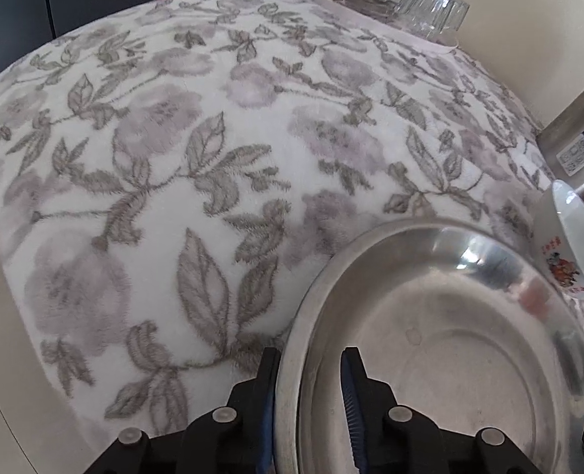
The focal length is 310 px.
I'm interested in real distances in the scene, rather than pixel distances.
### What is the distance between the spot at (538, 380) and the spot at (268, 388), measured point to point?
Just about 20 centimetres.

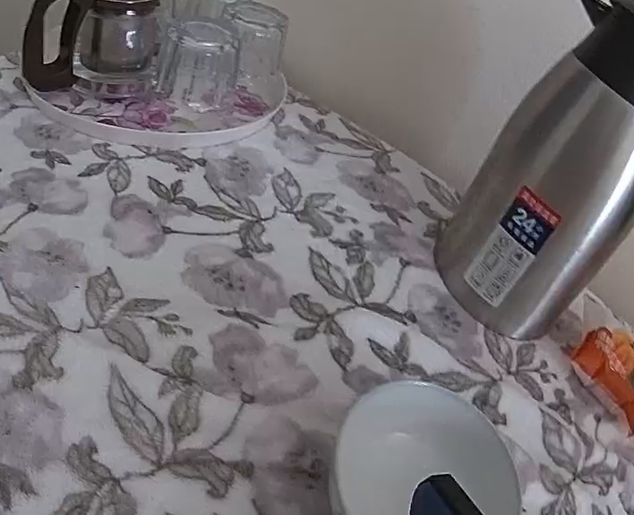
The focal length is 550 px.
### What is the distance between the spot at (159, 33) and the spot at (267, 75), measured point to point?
Just about 12 centimetres.

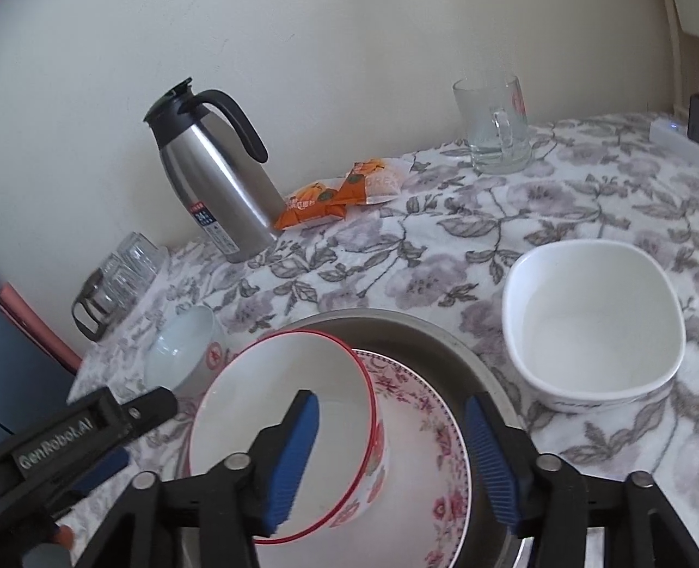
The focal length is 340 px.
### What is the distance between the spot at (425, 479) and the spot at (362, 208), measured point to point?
Just about 33 centimetres.

